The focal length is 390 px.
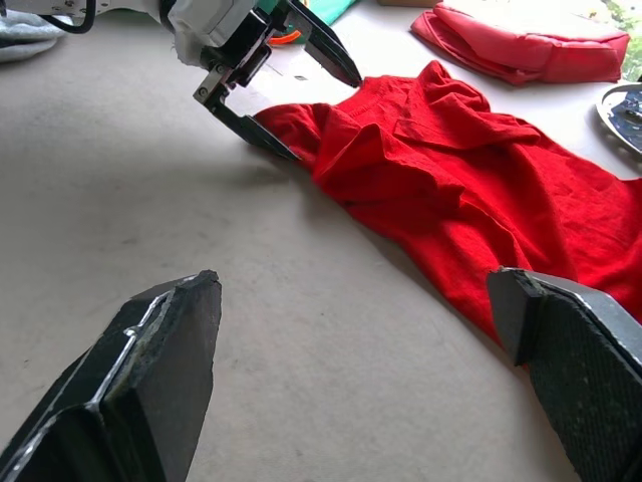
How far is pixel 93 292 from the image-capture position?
0.211 meters

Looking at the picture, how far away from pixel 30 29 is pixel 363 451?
17.52 inches

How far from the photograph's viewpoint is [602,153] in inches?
15.02

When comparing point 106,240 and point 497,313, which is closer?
point 497,313

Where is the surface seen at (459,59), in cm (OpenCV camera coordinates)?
(17.1, -22.1, 47.9)

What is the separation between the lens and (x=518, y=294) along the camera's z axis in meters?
0.084

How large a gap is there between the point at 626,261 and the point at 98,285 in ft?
1.121

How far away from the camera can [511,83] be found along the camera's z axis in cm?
45.6

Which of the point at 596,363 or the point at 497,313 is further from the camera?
the point at 497,313

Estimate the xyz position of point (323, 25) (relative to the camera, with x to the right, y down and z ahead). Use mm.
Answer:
(2, -152, 277)

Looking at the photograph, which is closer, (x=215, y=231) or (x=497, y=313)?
(x=497, y=313)

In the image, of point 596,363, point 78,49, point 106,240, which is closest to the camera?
point 596,363

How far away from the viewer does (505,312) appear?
3.59 inches

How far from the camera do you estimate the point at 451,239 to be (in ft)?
0.821

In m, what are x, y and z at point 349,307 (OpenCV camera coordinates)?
(0.016, 0.038, 0.218)

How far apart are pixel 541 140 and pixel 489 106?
0.191ft

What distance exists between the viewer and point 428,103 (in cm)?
37.6

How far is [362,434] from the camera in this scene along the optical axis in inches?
6.94

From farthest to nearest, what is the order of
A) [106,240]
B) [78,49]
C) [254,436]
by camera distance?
[78,49], [106,240], [254,436]

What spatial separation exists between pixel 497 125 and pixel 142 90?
1.011 feet

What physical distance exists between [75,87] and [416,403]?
1.193ft

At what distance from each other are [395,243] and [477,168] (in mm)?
128

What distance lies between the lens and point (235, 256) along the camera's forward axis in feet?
0.768
